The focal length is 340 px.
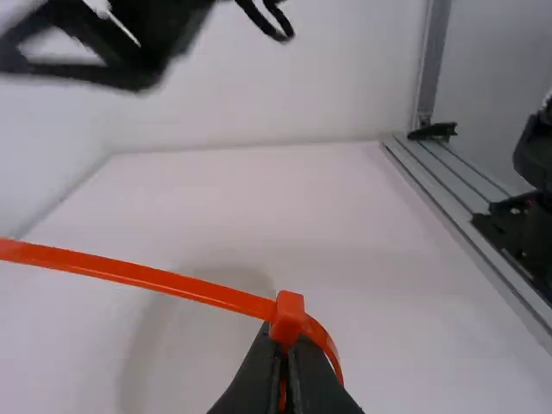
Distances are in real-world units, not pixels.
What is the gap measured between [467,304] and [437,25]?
0.621 metres

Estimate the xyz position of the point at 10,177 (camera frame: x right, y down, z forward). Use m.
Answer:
(-0.446, -0.054, 0.545)

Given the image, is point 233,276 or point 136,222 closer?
point 233,276

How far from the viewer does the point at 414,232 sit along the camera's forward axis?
0.495 m

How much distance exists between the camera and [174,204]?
1.974 feet

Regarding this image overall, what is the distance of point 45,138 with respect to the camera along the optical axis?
2.075 feet

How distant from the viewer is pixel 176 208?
59.1cm

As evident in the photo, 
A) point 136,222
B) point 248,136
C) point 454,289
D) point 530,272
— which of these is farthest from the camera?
point 248,136

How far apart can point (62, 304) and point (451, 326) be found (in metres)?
0.437

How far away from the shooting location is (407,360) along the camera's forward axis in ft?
1.025

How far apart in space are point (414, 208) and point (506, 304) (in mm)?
223

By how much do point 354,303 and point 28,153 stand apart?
605 millimetres

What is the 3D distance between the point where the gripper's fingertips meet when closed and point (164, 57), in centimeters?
17.3

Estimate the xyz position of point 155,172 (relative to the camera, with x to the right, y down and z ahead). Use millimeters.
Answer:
(-280, -82, 735)

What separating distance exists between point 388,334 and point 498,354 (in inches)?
3.90

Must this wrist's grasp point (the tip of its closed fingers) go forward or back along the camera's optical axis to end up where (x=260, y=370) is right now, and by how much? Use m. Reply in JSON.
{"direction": "back", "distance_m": 0.031}

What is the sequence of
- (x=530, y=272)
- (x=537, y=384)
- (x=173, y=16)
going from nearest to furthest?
(x=173, y=16)
(x=537, y=384)
(x=530, y=272)

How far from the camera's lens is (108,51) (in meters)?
0.182

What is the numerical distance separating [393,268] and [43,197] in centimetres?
62.0

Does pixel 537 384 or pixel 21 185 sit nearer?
pixel 537 384

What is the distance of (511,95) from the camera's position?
80.8 cm

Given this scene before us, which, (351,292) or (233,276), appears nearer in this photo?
(351,292)

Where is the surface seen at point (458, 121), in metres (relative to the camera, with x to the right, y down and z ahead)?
(0.435, -0.222, 0.830)

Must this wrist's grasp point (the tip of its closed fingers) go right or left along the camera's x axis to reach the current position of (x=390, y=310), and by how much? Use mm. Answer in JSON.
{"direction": "right", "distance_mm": 116}

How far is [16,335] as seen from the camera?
35.6 cm

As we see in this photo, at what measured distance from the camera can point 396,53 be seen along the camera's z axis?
0.766 m

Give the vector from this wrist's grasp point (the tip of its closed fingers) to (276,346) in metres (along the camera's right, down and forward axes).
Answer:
(-0.002, -0.003, -0.018)
